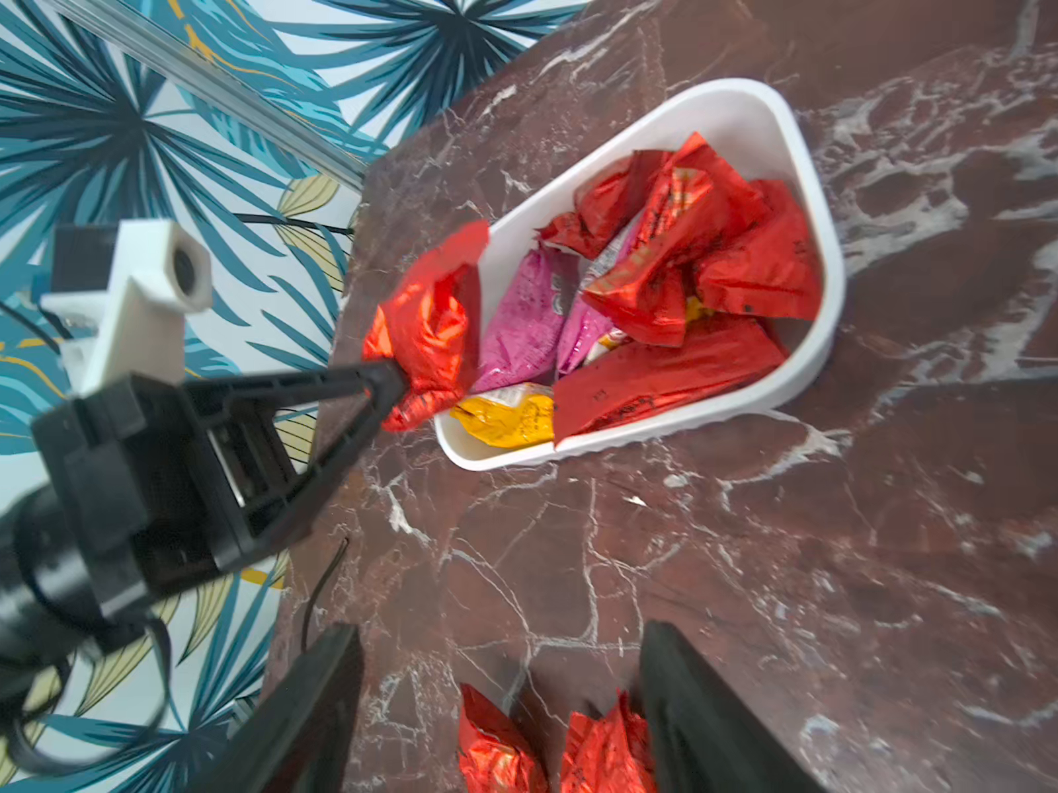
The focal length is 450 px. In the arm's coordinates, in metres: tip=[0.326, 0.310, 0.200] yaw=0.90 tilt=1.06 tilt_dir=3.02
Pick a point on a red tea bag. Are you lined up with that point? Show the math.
Red tea bag: at (426, 326)
Spot straight below the gripper: (754, 612)
Offset right in the picture ≈ -0.040 m
Offset up in the picture ≈ 0.089 m
Picture right, in the arm's axes = (cos(yaw), sin(yaw)) = (cos(0.90), sin(0.90)) = (0.622, 0.783)
Picture up, in the arm's axes = (-sin(yaw), cos(yaw)) = (-0.783, 0.622)
Move = offset right * picture right + offset up * picture up = -0.040 * (0.622, 0.783) + 0.089 * (-0.783, 0.622) = (-0.095, 0.024) m
Goal = tip + move = (0.326, 0.310) + (-0.095, 0.024) = (0.231, 0.334) m
Length of the move = sqrt((-0.095)^2 + 0.024^2) = 0.098 m
Lined up (within 0.02 m)? 0.098 >= 0.02, so no
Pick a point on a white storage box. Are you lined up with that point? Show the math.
White storage box: at (739, 113)
Spot straight below the gripper: (754, 612)
Offset right in the picture ≈ 0.051 m (measured in the arm's xy plane; from this camera angle, the point appears left of the landing spot)
Offset up in the picture ≈ 0.218 m
Picture right, in the arm's axes = (cos(yaw), sin(yaw)) = (cos(0.90), sin(0.90)) = (0.622, 0.783)
Picture up, in the arm's axes = (-sin(yaw), cos(yaw)) = (-0.783, 0.622)
Move = offset right * picture right + offset up * picture up = 0.051 * (0.622, 0.783) + 0.218 * (-0.783, 0.622) = (-0.139, 0.176) m
Goal = tip + move = (0.326, 0.310) + (-0.139, 0.176) = (0.187, 0.486) m
Length of the move = sqrt((-0.139)^2 + 0.176^2) = 0.224 m
Lined up (within 0.02 m)? 0.224 >= 0.02, so no
